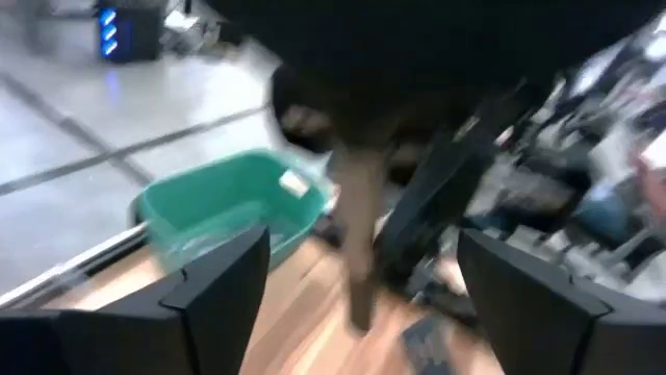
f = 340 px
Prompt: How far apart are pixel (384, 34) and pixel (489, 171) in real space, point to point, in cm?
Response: 12.5 centimetres

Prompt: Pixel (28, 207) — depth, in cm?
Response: 154.9 centimetres

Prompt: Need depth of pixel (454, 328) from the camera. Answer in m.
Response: 0.601 metres

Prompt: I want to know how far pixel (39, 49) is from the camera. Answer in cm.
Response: 286.6 centimetres

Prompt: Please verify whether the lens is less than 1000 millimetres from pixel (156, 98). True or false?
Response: false

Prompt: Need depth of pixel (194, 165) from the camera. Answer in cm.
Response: 221.5 centimetres

